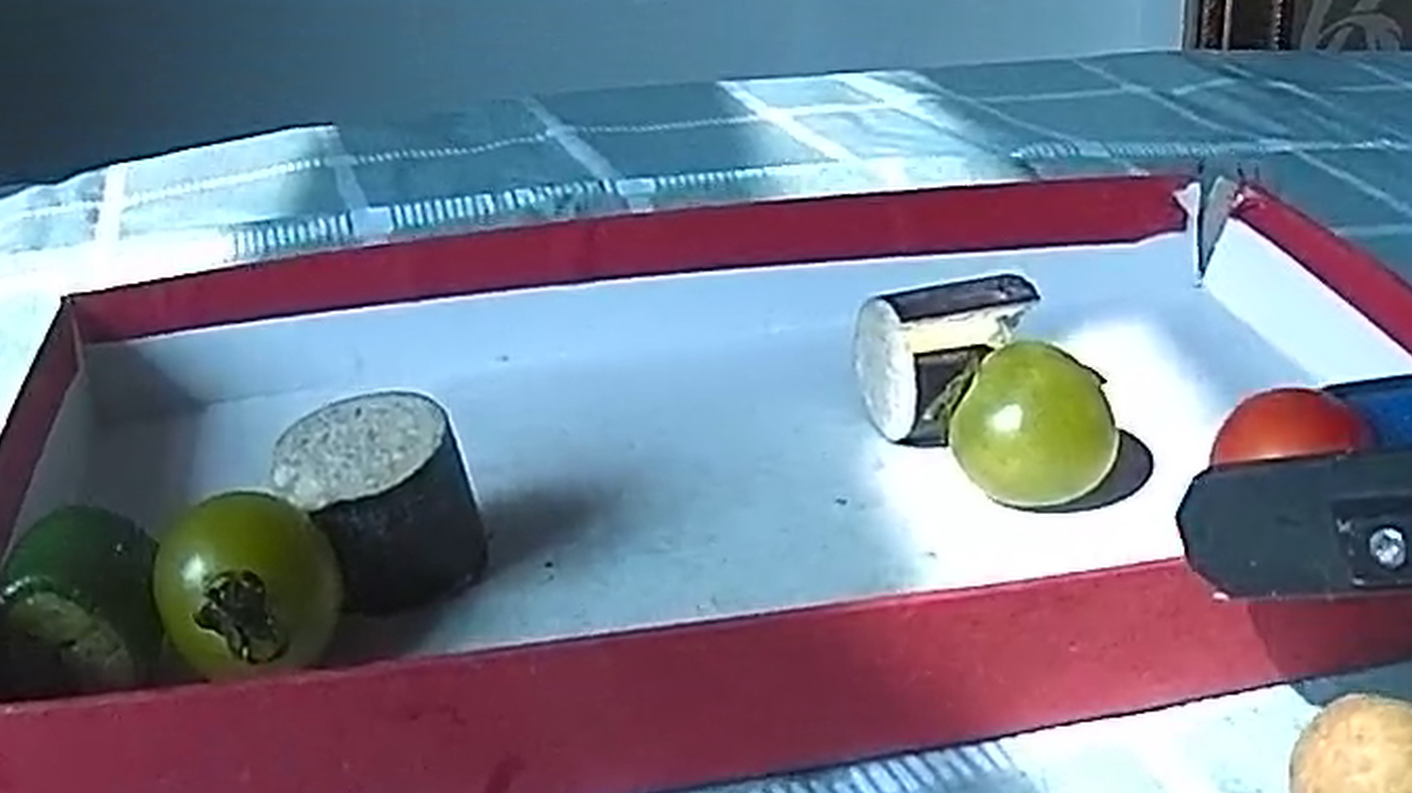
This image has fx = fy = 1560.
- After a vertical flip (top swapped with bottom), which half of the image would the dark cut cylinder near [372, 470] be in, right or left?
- left
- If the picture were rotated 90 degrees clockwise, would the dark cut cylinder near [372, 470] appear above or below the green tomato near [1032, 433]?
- above
